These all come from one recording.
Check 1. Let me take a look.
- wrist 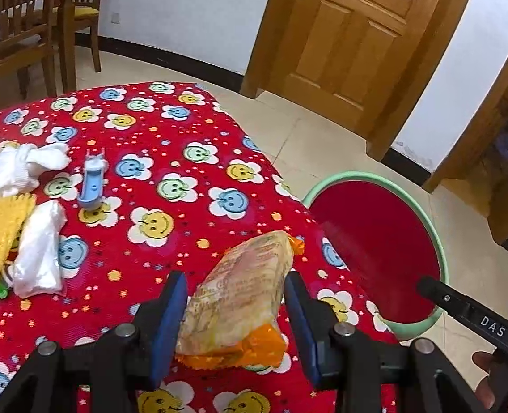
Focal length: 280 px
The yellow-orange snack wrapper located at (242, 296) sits 103mm from the camera.
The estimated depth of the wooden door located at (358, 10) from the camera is 1214mm.
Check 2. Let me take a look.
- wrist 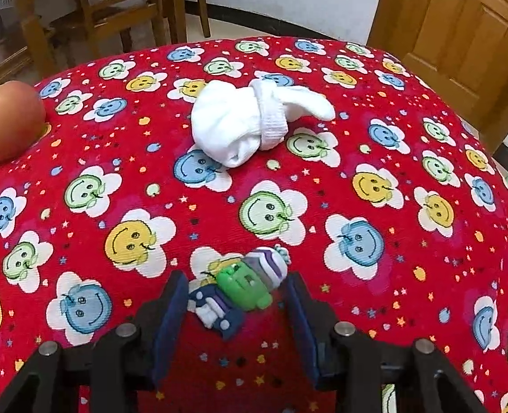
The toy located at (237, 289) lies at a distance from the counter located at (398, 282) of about 85mm.
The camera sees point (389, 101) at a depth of 228mm.
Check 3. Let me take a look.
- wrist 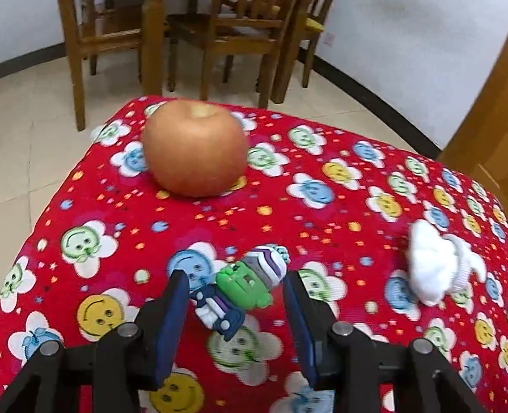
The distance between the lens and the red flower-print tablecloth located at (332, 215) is 208mm.
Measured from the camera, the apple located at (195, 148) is 162mm away.
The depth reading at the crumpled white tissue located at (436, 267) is 159mm.
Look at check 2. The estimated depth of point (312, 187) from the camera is 157mm.
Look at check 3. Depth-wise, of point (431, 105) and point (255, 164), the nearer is point (255, 164).
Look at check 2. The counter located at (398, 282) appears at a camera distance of 127mm.
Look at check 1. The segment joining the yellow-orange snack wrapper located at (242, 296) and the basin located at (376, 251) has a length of 419mm.
